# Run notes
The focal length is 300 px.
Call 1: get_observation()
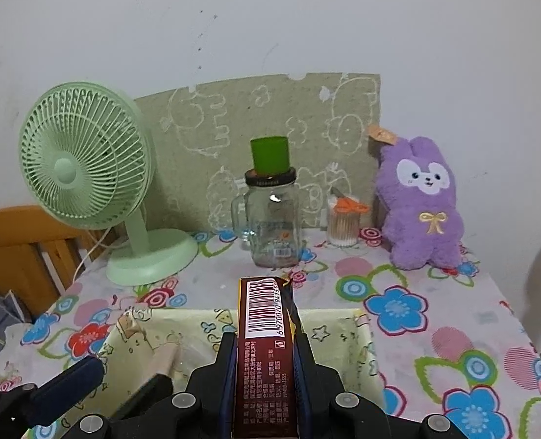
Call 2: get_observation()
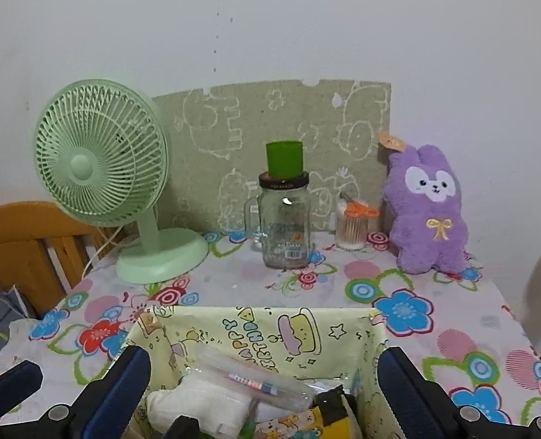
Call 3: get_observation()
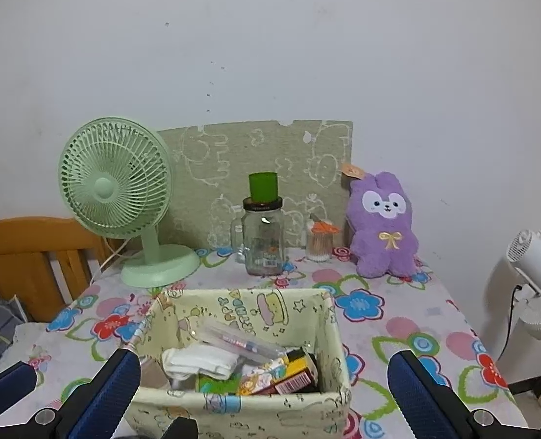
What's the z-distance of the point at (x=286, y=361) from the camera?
Approx. 259 mm

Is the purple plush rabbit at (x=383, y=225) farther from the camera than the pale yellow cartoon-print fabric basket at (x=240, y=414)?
Yes

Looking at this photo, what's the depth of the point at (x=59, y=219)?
Approx. 671 mm

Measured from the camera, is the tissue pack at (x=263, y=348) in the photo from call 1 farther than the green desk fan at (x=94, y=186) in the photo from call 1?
No

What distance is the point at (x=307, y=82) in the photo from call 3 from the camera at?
Approx. 578 mm

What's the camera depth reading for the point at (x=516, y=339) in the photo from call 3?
Approx. 750 mm

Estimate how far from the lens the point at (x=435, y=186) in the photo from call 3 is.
Approx. 622 mm

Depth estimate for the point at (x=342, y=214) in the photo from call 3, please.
Approx. 660 mm

